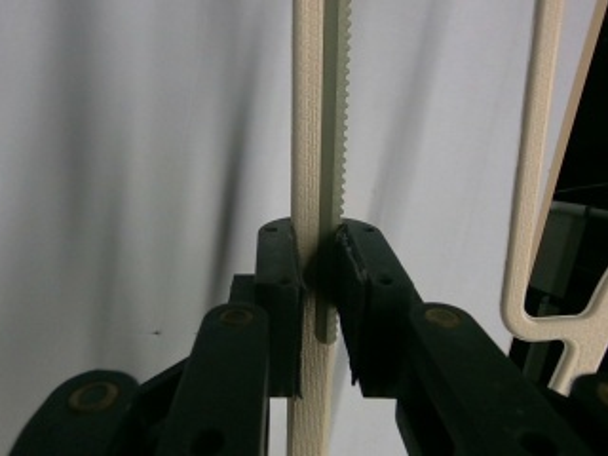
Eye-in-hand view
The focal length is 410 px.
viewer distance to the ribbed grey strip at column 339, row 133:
81 mm
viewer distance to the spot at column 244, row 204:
168 mm
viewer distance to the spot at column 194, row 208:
153 mm
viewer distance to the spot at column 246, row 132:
162 mm
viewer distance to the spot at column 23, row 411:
126 mm
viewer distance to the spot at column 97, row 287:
135 mm
